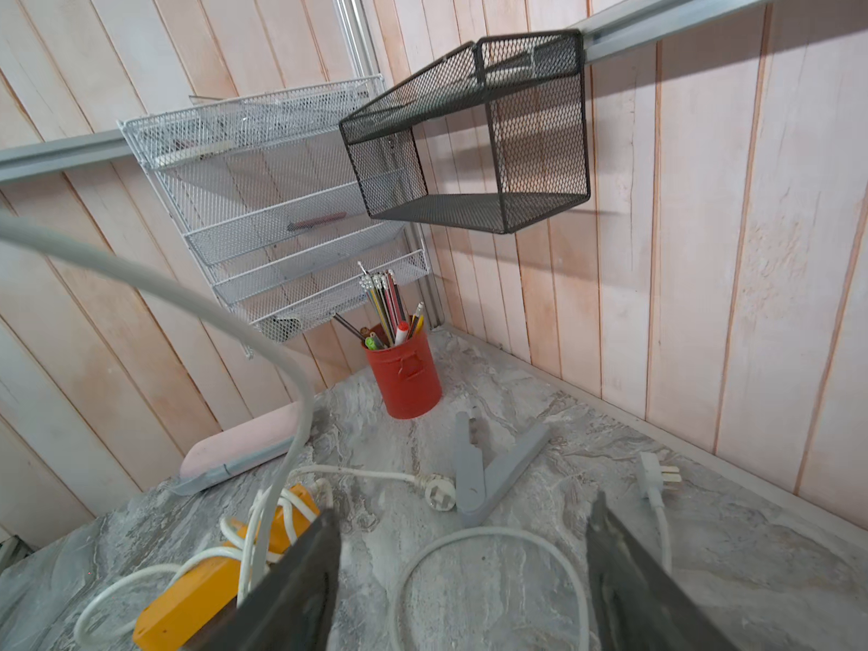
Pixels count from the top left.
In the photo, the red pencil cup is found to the left of the gripper.
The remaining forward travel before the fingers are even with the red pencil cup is 36.1 cm.
